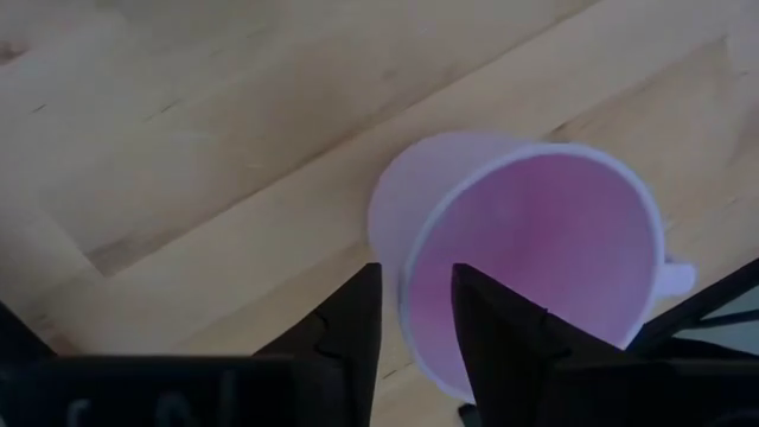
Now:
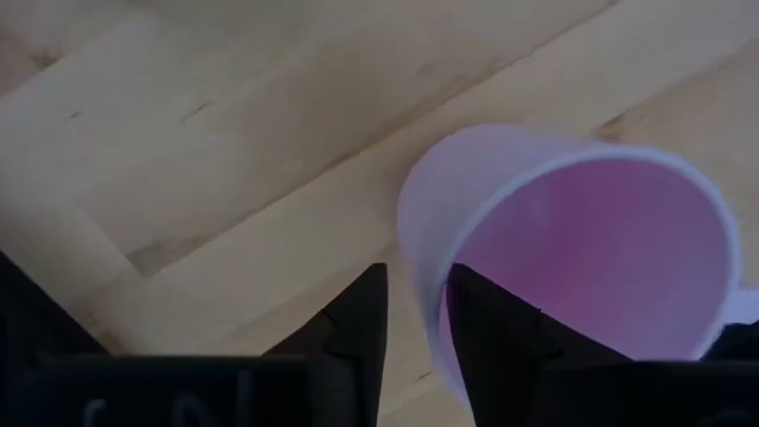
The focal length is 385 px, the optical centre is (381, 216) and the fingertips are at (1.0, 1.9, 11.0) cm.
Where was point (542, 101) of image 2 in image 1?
[496, 108]
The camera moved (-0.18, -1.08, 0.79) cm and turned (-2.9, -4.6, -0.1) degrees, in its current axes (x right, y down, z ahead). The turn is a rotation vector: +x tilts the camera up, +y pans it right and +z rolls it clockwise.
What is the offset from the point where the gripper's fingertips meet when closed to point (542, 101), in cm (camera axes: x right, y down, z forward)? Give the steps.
Match in image 1: (496, 108)
Lens distortion: small
With the camera's turn undone = (496, 108) rotated by (2.9, 4.6, 0.1) degrees = (533, 83)
Parallax in y = 83 − 101 = -18 px
Pixels from centre = 83 − 216 = -133 px
Depth = (focal length × move down − pixels from centre × move ahead) ÷ parallax = (385 × (-1.08) − (-133) × 0.79) ÷ (-18) = (-415.8 − (-105.07)) ÷ (-18) = -310.73 ÷ (-18) = 17.3 cm
Right of the camera = (x − centre x) × depth ÷ focal length = (542 − 381) × 17.3 ÷ 385 = 7.2 cm
Down from the camera = (y − centre y) × depth ÷ focal length = (101 − 216) × 17.3 ÷ 385 = -5.2 cm
From the fingertips = (right, down, depth) − fingertips = (7.2, -5.2, 17.3) − (1.0, 1.9, 11.0) = (6.2, -7.1, 6.3) cm
Between the fingers? no
